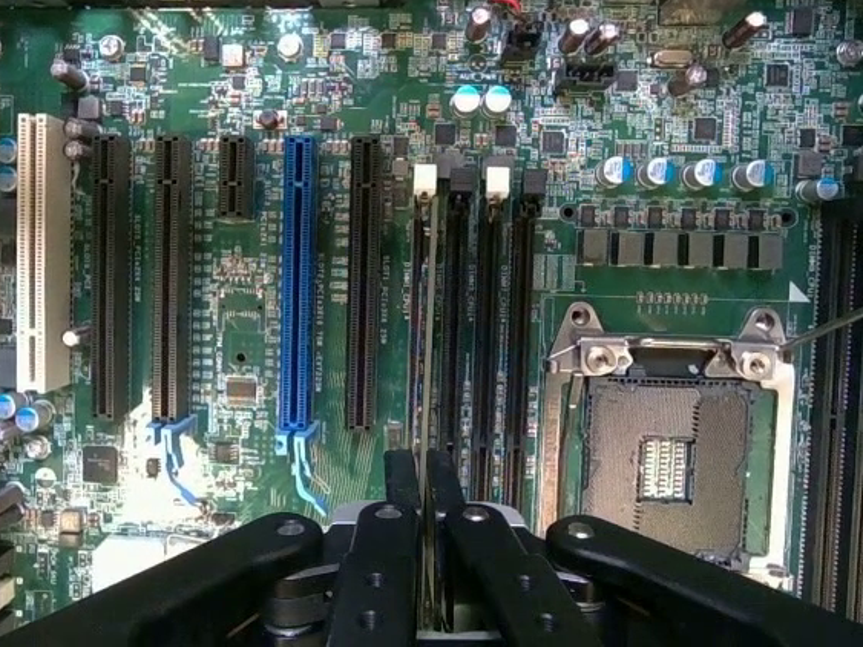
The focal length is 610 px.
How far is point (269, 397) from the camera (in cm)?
19.6
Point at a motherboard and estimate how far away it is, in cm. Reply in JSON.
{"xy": [265, 295], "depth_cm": 19.5}
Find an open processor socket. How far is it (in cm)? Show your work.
Location: (667, 456)
Edges: (540, 441), (791, 448)
Size in pixels = √((791 - 540)² + (448 - 441)²) = 251 px
Physical size ≈ 7.7 cm
Depth = focal length × physical size / size in pixels = 610 × 7.7 / 251 = 18.7 cm
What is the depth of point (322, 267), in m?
0.193
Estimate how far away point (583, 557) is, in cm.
9.5
